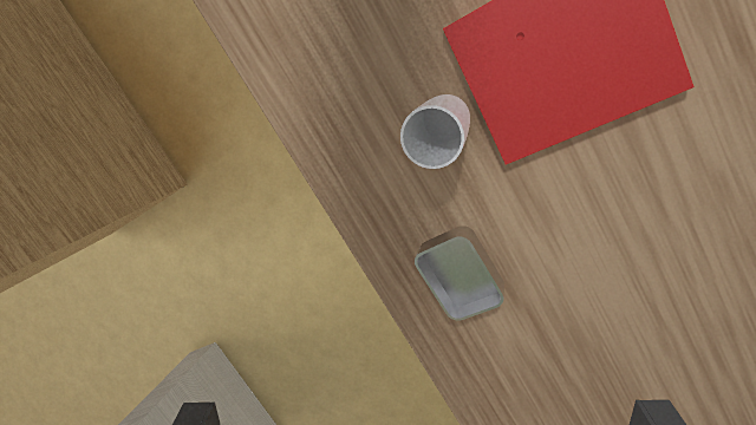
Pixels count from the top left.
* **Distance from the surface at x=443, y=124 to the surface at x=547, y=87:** 0.075 m
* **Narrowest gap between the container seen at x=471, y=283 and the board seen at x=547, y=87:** 0.062 m
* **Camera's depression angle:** 62 deg
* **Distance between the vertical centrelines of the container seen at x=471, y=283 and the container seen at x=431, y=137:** 0.126 m
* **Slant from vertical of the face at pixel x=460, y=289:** 90 deg
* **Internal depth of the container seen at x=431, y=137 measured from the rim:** 0.058 m
